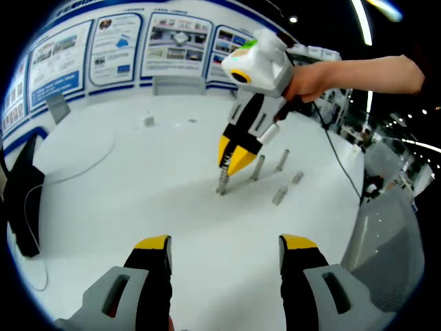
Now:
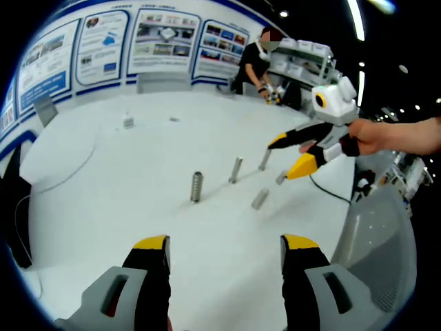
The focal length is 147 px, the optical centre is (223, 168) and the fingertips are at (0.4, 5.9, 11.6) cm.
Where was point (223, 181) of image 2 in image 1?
[246, 178]
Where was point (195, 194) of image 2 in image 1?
[221, 188]
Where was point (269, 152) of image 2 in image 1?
[286, 153]
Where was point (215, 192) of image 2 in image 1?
[238, 188]
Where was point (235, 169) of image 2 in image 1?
[257, 168]
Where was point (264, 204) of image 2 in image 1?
[282, 201]
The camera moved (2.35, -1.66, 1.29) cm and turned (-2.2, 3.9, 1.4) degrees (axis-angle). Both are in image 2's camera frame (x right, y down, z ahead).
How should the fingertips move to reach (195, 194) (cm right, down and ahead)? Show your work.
Match in image 1: (221, 188)
Lens distortion: too large to triangulate
Depth ≈ 22.2 cm
Right of the camera = (x − centre x) × depth / focal length = (195 − 223) × 22.2 / 147 = -4.2 cm
Down from the camera = (y − centre y) × depth / focal length = (194 − 168) × 22.2 / 147 = 3.9 cm
Offset = (right, down, depth) − fingertips = (-4.2, 3.9, 22.2) − (0.4, 5.9, 11.6) = (-4.6, -2.0, 10.6) cm
If I closed now, would that point be between the fingertips? no
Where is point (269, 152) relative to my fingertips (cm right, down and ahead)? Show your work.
Match in image 1: (286, 153)
Lens distortion: small
With the camera's turn undone = (286, 153) rotated by (2.2, -3.9, -1.4) degrees = (274, 146)
Parallax in y = 146 − 152 = -6 px, too small to triangulate
Depth ≈ 31.6 cm
Right of the camera ≈ 10.5 cm
Down from the camera ≈ -3.8 cm
Offset = (right, down, depth) − fingertips = (10.5, -3.8, 31.6) − (0.4, 5.9, 11.6) = (10.1, -9.7, 20.0) cm
If I closed now, would that point be between the fingertips? no
